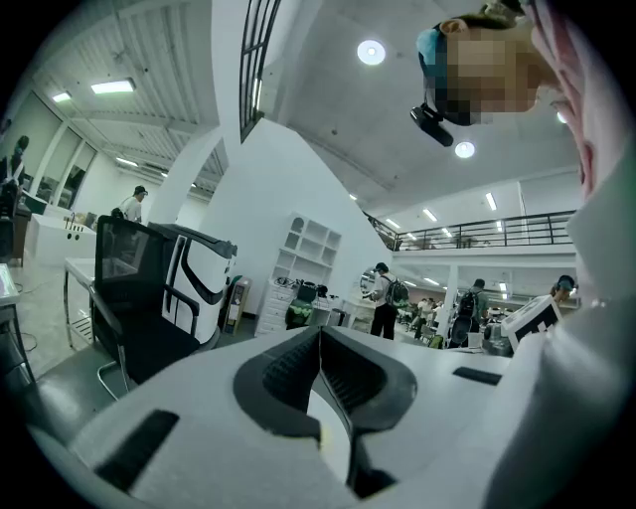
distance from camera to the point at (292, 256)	2.34 m
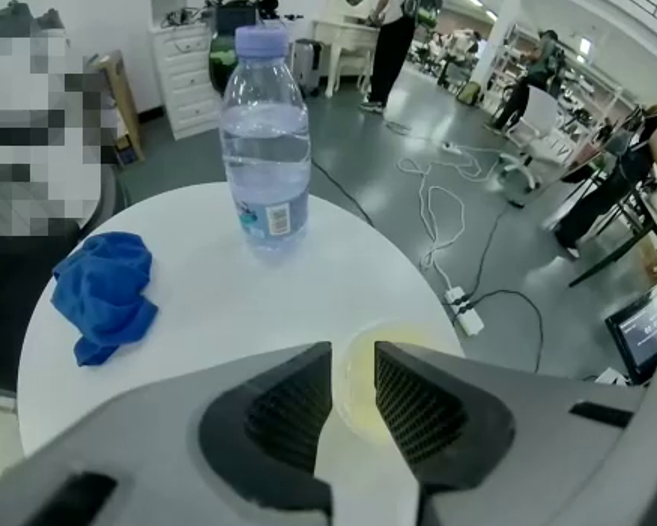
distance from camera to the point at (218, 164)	1.25 m
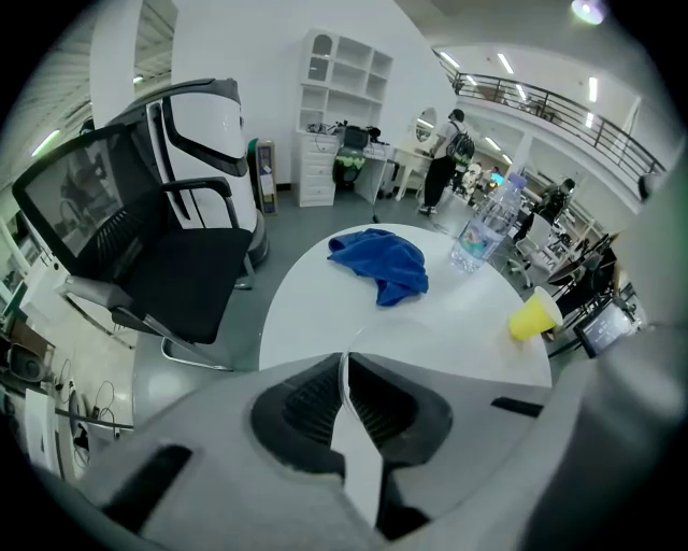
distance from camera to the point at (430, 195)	2.08 m
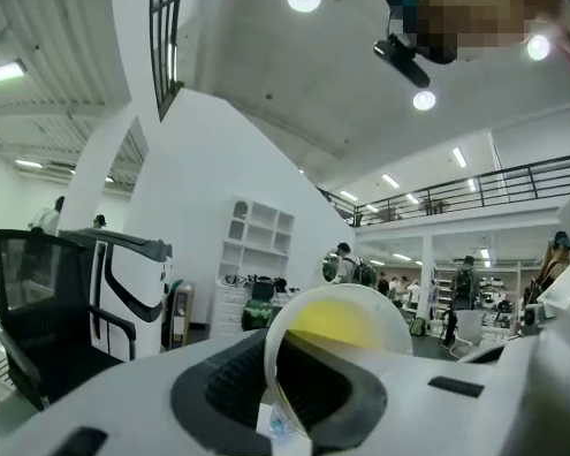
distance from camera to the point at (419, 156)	4.83 m
